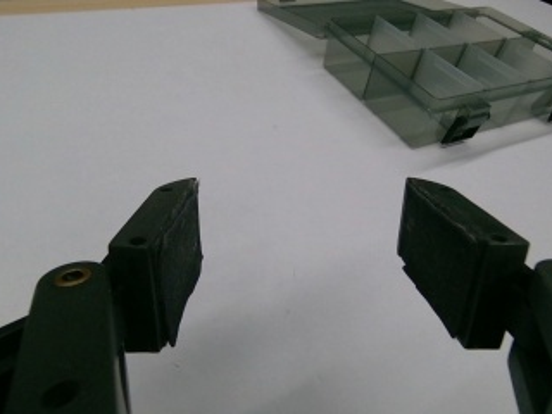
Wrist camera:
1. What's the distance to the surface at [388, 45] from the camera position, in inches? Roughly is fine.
It's 13 inches away.
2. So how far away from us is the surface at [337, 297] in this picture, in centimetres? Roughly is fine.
Roughly 18 centimetres from the viewpoint.
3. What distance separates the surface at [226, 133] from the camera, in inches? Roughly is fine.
I'd say 10 inches.
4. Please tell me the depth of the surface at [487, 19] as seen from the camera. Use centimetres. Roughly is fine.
38 centimetres.
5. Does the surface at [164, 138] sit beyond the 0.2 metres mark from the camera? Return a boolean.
True
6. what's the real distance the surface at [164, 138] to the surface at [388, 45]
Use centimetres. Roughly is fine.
Looks like 21 centimetres.
